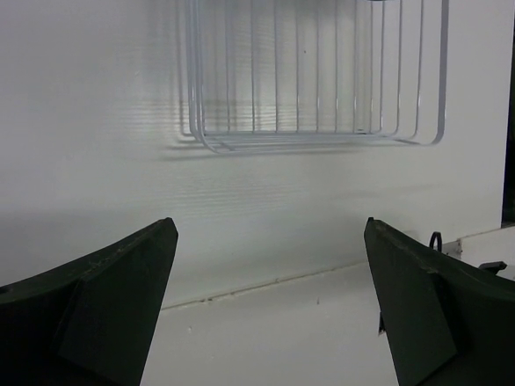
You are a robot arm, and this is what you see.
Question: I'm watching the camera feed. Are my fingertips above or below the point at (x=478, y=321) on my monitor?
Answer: Above.

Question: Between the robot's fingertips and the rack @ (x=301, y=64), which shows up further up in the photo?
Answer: The rack @ (x=301, y=64).

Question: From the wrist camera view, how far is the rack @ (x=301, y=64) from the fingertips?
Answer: 347 millimetres.

